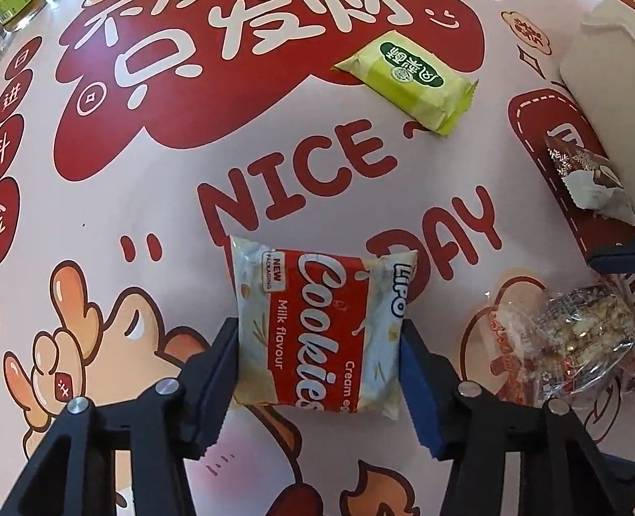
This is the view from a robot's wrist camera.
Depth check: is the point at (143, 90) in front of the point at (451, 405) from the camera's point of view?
no
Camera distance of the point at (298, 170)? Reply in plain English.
The camera is 0.142 m from the point at (298, 170).
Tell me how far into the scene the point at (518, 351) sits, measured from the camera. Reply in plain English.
Around 0.127 m.
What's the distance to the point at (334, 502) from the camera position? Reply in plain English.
It's 0.112 m away.
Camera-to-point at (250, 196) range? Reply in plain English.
Estimated at 0.139 m.
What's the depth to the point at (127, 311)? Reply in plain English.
Depth: 0.127 m.
